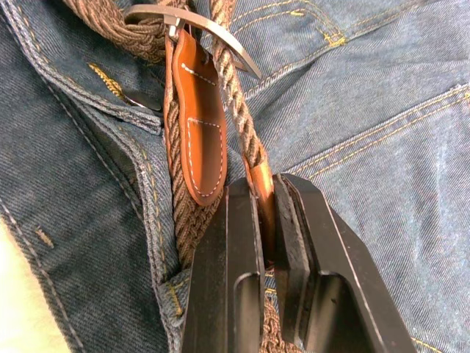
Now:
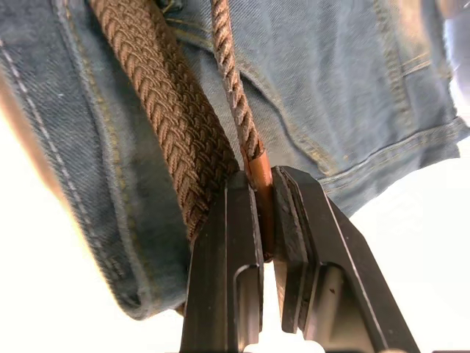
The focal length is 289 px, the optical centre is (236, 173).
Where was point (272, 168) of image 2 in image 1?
on the gripper
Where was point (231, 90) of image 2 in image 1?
moved
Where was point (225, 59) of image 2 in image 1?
moved
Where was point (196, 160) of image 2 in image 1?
moved
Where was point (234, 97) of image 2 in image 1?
moved
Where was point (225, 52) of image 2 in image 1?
moved
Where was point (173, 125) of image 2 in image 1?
moved
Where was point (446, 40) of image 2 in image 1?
out of view
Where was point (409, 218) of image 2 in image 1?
out of view
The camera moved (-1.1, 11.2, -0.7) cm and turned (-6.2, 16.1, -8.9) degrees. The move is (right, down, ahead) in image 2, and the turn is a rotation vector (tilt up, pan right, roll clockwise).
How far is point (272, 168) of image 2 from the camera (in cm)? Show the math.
Match in image 1: it moves with the camera, so can't triangulate
Depth ≈ 8.9 cm
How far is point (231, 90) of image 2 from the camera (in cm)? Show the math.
Match in image 1: it moved, so can't triangulate
Depth ≈ 9.1 cm
